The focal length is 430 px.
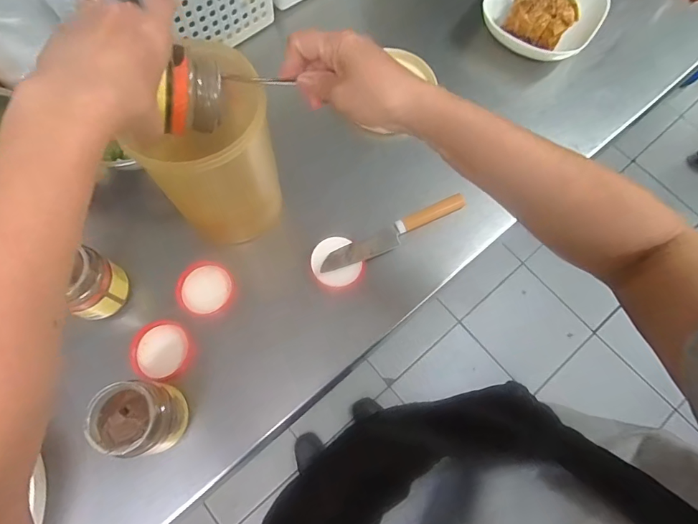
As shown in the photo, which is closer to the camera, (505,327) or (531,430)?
(531,430)

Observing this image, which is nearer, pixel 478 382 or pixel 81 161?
pixel 81 161

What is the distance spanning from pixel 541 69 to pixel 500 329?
3.013ft

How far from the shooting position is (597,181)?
1.013 ft

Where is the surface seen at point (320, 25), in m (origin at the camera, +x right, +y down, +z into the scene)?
(-0.048, -0.386, 0.700)

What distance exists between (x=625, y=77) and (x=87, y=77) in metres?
0.685

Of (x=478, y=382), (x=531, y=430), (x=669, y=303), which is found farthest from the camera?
(x=478, y=382)

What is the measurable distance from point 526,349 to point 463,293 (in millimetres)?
257

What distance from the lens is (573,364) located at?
131.0 cm

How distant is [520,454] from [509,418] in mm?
26

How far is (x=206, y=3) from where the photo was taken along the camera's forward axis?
1.711 feet

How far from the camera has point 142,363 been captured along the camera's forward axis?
452 millimetres

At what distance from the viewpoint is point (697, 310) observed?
28.4 centimetres

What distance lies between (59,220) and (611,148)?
1793 mm

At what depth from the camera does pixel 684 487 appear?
0.638 feet

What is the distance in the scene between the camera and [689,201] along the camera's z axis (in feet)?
5.157

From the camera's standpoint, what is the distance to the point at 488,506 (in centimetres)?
21.1

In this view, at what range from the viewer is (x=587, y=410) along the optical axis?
4.275 feet

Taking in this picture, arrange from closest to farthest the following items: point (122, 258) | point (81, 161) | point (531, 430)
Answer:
point (81, 161) < point (531, 430) < point (122, 258)

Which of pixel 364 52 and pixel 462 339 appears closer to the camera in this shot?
pixel 364 52

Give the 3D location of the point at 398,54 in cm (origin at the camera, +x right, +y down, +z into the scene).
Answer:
(6.7, -28.3, 58.9)

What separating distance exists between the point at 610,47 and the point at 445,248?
394 millimetres

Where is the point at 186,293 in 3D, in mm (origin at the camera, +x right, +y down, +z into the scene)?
(-184, 36, 477)
